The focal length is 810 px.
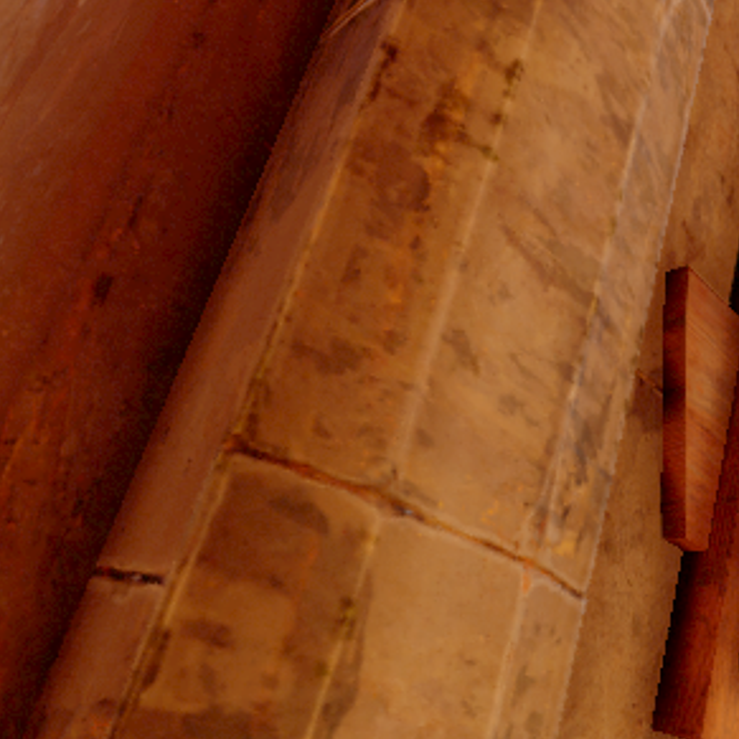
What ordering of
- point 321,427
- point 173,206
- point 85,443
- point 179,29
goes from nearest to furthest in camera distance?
point 321,427
point 85,443
point 173,206
point 179,29

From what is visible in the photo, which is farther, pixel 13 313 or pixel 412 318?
pixel 13 313

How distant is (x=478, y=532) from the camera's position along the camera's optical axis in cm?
60

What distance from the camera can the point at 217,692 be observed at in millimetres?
496

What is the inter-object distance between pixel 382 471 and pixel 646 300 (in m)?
0.38

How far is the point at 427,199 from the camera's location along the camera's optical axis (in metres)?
0.64

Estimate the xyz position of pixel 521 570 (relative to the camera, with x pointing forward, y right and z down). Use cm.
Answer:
(62, 12, 16)

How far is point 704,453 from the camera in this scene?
894 mm

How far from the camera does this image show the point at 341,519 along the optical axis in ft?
1.80

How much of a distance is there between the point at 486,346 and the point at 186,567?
27 cm

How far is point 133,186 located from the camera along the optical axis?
3.03 feet

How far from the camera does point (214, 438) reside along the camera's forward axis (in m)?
0.72

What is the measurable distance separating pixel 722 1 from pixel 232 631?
3.54ft

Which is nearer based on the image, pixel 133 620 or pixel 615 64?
pixel 133 620

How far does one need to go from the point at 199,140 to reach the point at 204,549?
0.57 meters

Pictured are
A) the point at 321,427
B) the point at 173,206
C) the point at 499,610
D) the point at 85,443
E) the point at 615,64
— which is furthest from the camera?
the point at 173,206

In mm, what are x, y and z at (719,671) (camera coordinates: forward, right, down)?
(800, 378, 328)

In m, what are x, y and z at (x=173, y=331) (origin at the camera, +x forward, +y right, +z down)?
(0.90, -0.19, -0.03)

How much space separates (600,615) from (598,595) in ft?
0.07

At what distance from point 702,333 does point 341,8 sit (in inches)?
22.9

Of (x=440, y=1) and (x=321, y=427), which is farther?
(x=440, y=1)

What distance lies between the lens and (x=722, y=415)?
924mm

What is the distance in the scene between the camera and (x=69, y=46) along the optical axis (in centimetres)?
109
